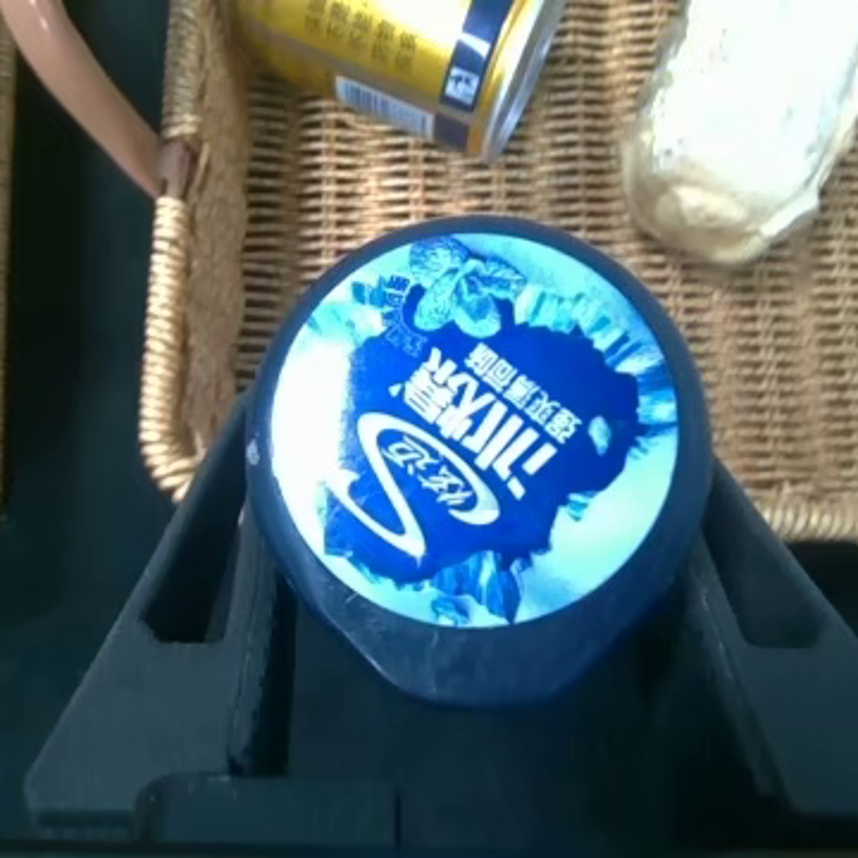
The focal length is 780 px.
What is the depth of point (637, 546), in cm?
7.4
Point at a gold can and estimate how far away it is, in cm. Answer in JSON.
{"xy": [427, 63], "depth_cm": 21.3}
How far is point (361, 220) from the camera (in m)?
0.262
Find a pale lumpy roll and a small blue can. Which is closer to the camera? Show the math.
Pale lumpy roll: pixel (740, 134), depth ~ 21.4 cm
Small blue can: pixel (480, 451), depth ~ 7.5 cm
Depths: 7.5 < 21.4
Closer to the camera: small blue can
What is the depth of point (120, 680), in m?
0.073
